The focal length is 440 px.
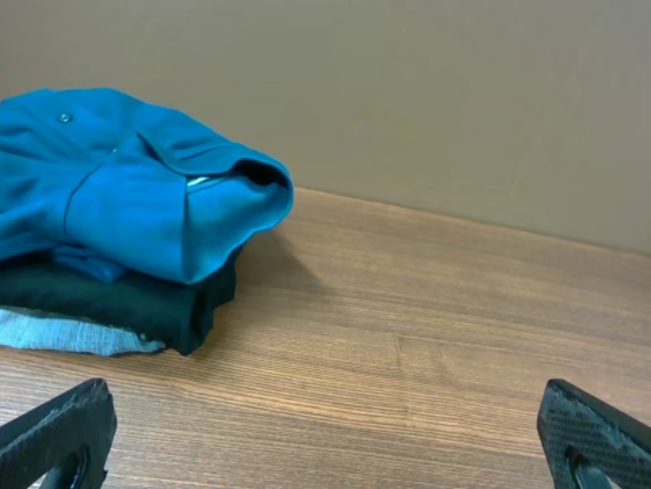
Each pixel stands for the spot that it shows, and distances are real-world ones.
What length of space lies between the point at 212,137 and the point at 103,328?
202 mm

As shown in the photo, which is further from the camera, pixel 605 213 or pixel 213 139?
pixel 605 213

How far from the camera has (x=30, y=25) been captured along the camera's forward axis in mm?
536

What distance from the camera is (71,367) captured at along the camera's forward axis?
29.5 centimetres

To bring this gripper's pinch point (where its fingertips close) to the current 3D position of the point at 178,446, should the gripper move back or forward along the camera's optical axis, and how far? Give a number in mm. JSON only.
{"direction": "forward", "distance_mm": 167}

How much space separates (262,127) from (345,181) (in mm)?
134

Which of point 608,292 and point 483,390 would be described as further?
point 608,292

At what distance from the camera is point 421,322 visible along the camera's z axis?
0.410 metres

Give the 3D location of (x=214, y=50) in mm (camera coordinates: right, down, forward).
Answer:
(-135, -236, 538)

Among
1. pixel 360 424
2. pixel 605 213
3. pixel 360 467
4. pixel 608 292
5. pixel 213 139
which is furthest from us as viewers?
pixel 605 213

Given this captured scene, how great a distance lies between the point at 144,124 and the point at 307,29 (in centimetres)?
23.3

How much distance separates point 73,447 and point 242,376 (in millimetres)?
242

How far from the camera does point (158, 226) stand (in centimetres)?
28.6

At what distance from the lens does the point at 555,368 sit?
38.8 cm

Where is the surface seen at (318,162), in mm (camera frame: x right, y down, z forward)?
(-10, -113, 606)

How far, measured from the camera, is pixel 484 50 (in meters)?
0.520

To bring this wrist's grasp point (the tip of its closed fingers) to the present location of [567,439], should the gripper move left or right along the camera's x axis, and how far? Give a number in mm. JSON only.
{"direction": "right", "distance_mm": 47}

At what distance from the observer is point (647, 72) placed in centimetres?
52.2

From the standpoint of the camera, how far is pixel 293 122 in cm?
57.9

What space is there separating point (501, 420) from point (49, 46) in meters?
0.647

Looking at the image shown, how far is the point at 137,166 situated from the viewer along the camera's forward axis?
1.097 ft

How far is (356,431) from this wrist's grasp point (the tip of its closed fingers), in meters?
0.220

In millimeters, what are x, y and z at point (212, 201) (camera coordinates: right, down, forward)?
(-84, -32, 326)

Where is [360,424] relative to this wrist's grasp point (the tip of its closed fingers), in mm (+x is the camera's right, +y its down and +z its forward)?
(23, 89, 205)

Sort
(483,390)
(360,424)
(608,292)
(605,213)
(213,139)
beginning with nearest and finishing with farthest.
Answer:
(360,424)
(483,390)
(213,139)
(608,292)
(605,213)

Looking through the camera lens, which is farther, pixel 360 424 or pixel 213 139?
pixel 213 139

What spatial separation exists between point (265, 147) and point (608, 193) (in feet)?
1.574
